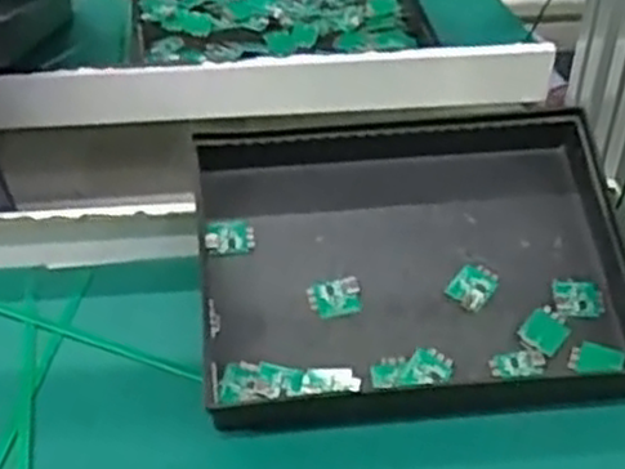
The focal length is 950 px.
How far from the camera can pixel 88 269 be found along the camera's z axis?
56.0 centimetres

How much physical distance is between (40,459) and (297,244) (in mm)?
177

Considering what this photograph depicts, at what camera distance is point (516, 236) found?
0.54m

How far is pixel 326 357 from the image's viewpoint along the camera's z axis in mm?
493

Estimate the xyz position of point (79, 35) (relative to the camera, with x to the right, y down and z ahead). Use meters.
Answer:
(-0.195, -0.166, 0.796)

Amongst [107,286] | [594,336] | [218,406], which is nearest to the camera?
[218,406]

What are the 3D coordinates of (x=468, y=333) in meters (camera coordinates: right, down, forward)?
(0.082, 0.052, 0.504)

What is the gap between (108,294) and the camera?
550 mm

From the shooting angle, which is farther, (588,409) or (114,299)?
(114,299)

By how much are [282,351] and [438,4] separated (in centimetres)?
40.9

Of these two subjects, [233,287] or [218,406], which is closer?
[218,406]

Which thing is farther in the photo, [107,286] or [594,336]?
[107,286]

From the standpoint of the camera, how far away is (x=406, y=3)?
31.58 inches

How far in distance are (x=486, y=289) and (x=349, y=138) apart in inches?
4.61

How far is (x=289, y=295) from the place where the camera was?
20.12 inches

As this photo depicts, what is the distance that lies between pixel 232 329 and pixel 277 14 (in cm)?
38.2

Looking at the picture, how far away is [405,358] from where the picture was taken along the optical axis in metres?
0.49

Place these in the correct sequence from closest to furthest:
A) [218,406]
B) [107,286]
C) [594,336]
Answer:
[218,406] < [594,336] < [107,286]

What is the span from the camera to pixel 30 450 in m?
0.46

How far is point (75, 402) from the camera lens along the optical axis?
0.49 metres

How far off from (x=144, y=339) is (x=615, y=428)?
252 mm

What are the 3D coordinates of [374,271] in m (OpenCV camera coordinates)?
(0.034, 0.020, 0.521)

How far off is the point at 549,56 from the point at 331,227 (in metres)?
0.27
